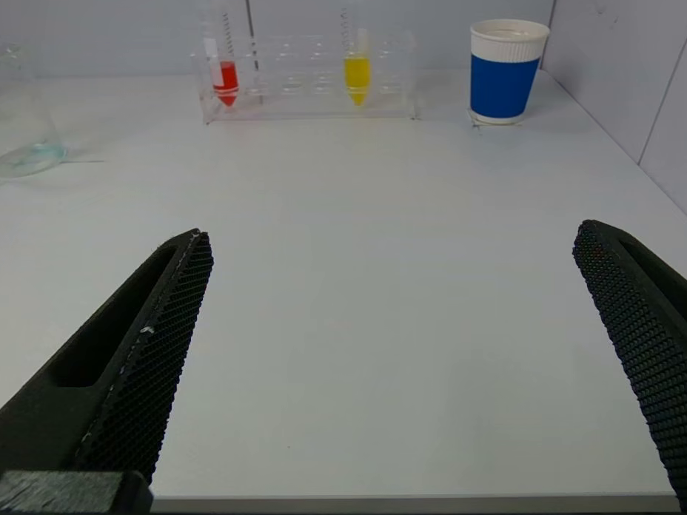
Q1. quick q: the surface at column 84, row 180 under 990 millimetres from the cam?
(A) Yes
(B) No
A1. (A) Yes

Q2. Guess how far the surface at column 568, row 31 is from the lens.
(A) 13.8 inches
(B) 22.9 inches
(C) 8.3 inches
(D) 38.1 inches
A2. (B) 22.9 inches

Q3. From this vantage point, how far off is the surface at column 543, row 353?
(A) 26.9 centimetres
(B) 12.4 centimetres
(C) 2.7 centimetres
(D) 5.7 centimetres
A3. (A) 26.9 centimetres

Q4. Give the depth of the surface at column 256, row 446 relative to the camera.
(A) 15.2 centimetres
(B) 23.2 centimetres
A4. (B) 23.2 centimetres

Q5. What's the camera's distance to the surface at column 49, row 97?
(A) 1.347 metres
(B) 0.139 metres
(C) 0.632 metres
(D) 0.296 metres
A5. (C) 0.632 metres

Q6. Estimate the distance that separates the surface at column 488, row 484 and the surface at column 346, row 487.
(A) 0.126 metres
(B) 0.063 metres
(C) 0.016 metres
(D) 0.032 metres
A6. (B) 0.063 metres

